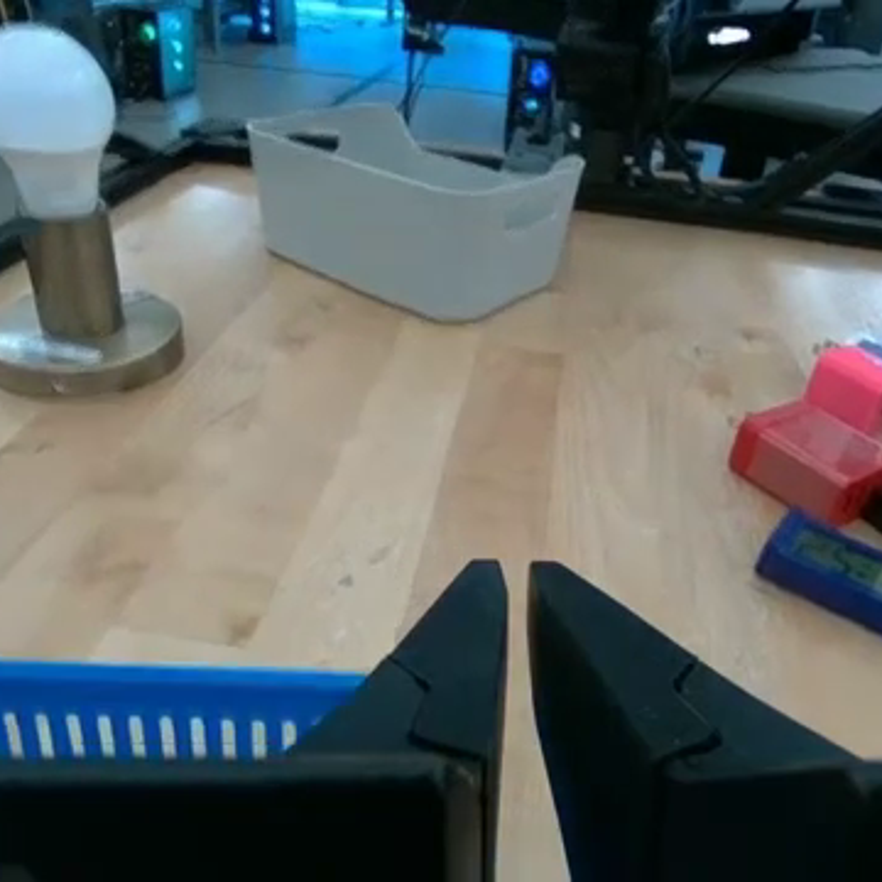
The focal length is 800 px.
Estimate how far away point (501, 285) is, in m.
0.495
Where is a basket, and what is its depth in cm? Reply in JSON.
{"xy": [429, 231], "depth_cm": 45.6}
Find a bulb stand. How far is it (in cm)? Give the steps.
Pixel: (82, 309)
Opposite edges: (60, 218), (91, 392)
Span in pixels = √((91 − 60)² + (392 − 218)²) = 177 px
Actual span ≈ 8.2 cm
Depth = focal length × actual span ÷ span in pixels = 800 × 8.2 ÷ 177 = 37.1 cm
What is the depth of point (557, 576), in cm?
10.0
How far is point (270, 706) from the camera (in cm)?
19.0
